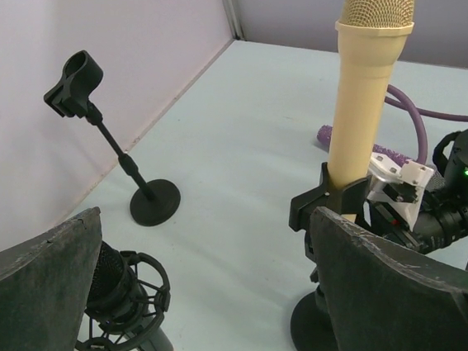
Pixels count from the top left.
Question: I need the approach-axis distance from the fingertips to the cream microphone @ 375,24. A rough figure will do.
Answer: Around 13 centimetres forward.

Question: Is 42 centimetres more than the distance from the fingertips to the black microphone @ 122,303?
Answer: yep

Question: Relative to my fingertips, how far to the side is the cream microphone @ 375,24? A rough figure will do.
Answer: Maybe 11 centimetres to the right.

